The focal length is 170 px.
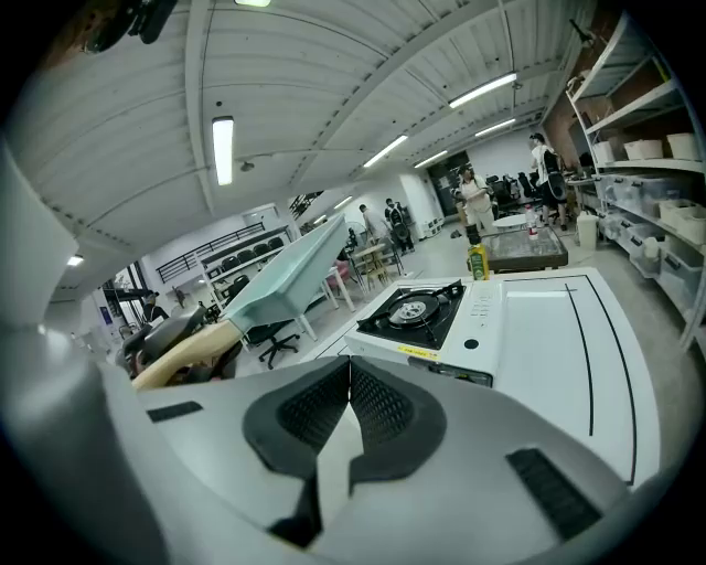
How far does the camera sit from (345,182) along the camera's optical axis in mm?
4778

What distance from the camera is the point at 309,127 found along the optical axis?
2.057m

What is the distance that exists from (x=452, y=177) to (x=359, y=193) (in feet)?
11.367

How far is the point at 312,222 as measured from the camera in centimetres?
626.8

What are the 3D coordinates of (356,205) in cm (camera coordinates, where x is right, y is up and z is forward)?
(13.5, 262.8, 582.3)

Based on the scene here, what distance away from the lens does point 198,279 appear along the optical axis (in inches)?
255.20

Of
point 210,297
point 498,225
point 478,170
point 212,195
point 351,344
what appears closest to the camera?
point 351,344

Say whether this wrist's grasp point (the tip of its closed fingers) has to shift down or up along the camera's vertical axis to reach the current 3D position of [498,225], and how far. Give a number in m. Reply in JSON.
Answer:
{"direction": "up", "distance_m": 0.595}

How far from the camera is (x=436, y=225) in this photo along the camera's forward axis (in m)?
5.452

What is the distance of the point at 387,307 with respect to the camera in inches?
17.87

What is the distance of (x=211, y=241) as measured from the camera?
6.779 metres

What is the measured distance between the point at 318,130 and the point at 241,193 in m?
2.238

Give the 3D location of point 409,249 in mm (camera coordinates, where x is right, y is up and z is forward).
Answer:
(1695, 823, 4801)

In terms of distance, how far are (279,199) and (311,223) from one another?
8.192ft

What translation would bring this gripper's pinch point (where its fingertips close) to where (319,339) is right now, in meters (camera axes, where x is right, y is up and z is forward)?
(-0.470, -0.821, 2.132)

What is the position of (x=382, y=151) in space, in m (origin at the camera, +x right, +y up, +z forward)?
(0.629, 2.724, 3.079)

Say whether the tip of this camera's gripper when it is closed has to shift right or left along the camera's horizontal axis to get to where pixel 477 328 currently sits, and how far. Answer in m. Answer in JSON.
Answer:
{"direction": "right", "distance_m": 0.221}

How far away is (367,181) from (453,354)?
6146mm

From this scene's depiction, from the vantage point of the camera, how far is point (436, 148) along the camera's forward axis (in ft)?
13.649

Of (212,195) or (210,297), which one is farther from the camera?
(210,297)

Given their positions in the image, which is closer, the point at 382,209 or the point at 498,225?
the point at 498,225

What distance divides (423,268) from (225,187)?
4.177m

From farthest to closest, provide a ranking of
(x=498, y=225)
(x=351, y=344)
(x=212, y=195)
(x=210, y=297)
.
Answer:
(x=210, y=297), (x=212, y=195), (x=498, y=225), (x=351, y=344)

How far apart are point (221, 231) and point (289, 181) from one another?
6028mm

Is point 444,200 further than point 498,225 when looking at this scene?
Yes

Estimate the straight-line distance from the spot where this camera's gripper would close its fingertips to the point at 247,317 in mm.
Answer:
112

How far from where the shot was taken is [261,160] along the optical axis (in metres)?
2.415
